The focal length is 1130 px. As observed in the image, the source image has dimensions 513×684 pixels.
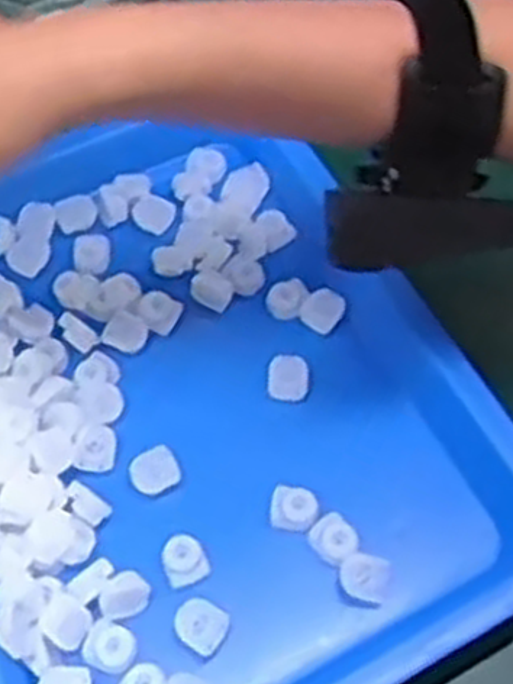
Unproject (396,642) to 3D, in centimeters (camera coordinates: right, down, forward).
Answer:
(5.1, 11.0, 43.7)

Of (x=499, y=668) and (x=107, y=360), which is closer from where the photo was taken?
(x=499, y=668)

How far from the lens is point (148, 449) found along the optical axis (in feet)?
1.553

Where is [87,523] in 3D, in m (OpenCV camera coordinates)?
(-0.066, 0.070, 0.455)

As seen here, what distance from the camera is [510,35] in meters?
0.372

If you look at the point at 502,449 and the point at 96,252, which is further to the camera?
the point at 96,252

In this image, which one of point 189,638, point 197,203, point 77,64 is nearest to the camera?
point 77,64

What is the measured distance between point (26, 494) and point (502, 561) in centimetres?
18.5

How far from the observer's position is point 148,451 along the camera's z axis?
473mm

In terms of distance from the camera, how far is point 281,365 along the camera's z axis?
495 millimetres

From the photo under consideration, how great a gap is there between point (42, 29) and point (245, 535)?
213mm

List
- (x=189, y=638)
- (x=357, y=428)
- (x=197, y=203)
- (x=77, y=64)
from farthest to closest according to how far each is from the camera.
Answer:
(x=197, y=203) > (x=357, y=428) > (x=189, y=638) > (x=77, y=64)

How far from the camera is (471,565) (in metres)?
0.451

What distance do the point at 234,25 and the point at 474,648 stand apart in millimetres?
243

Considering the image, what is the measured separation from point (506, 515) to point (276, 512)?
90mm

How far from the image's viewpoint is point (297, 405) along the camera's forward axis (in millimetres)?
487

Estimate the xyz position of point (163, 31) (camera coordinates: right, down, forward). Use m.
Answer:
(-0.030, -0.098, 0.348)

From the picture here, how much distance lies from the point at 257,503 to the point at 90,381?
3.46 inches

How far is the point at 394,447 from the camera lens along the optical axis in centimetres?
47.9

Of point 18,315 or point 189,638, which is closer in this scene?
point 189,638

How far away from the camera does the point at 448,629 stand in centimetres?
43.6

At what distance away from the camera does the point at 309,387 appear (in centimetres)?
48.9

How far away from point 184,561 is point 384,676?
8.5 centimetres
